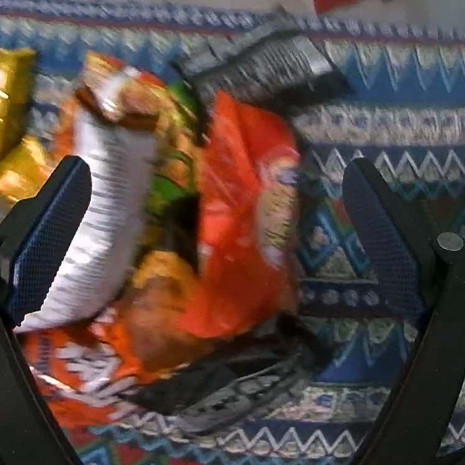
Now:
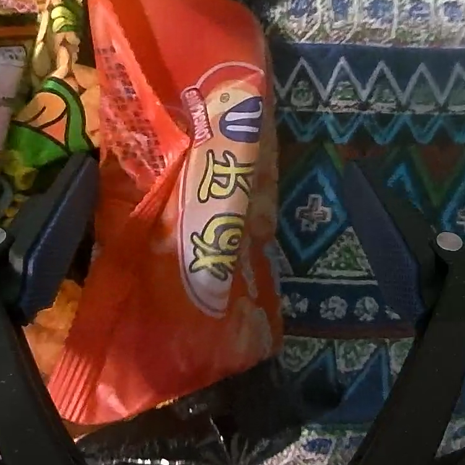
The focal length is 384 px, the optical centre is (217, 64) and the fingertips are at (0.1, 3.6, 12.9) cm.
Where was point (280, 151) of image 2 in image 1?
[299, 200]
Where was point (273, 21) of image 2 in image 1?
[296, 127]
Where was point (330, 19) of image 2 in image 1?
[330, 127]
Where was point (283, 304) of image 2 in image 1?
[299, 294]
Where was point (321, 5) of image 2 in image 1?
[325, 118]
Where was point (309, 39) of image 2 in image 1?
[317, 138]
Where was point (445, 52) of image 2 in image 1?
[398, 146]
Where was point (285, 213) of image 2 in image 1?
[300, 237]
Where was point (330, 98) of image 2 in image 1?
[327, 171]
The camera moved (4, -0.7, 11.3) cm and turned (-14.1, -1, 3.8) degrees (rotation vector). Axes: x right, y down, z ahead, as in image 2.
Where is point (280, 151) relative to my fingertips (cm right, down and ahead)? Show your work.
Same point in image 1: (299, 200)
Lens distortion: too large to triangulate
Depth ≈ 15.6 cm
Right of the camera = (x - centre x) * depth / focal length = (280 - 217) * 15.6 / 384 = 2.6 cm
Down from the camera = (y - centre y) * depth / focal length = (151 - 64) * 15.6 / 384 = 3.5 cm
Offset = (right, down, depth) - fingertips = (2.6, 3.5, 15.6) - (0.1, 3.6, 12.9) = (2.5, -0.1, 2.7) cm
Is that point where the fingertips would close? no
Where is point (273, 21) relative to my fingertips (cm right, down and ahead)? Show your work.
Same point in image 1: (296, 127)
Lens distortion: too large to triangulate
Depth ≈ 16.9 cm
Right of the camera = (x - centre x) * depth / focal length = (273 - 217) * 16.9 / 384 = 2.5 cm
Down from the camera = (y - centre y) * depth / focal length = (21 - 64) * 16.9 / 384 = -1.9 cm
Offset = (right, down, depth) - fingertips = (2.5, -1.9, 16.9) - (0.1, 3.6, 12.9) = (2.4, -5.5, 4.0) cm
Is that point where the fingertips would close? no
